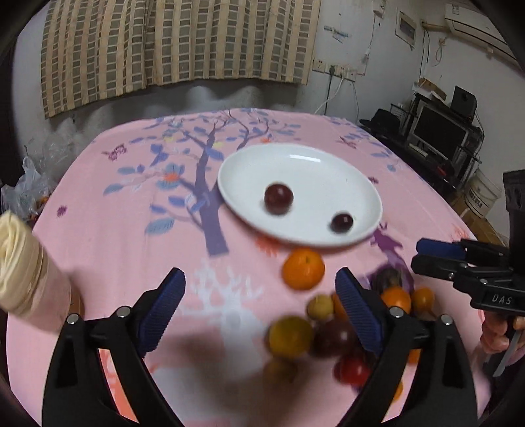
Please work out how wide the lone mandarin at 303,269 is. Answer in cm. That'd be about 4.3 centimetres.
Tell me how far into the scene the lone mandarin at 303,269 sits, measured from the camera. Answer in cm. That's 18.8 centimetres.
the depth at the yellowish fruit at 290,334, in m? About 0.138 metres from the camera.
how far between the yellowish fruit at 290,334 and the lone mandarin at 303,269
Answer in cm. About 6.7 centimetres, straight-line.
